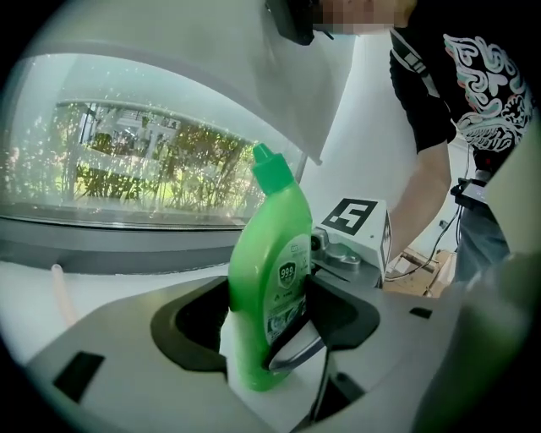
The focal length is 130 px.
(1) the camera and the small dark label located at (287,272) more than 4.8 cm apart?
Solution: Yes.
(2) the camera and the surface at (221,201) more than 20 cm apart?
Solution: Yes.
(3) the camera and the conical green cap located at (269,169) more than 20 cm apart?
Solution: No.
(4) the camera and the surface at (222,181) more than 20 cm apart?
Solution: Yes.
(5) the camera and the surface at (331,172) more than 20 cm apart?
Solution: Yes.
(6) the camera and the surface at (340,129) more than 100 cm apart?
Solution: No.
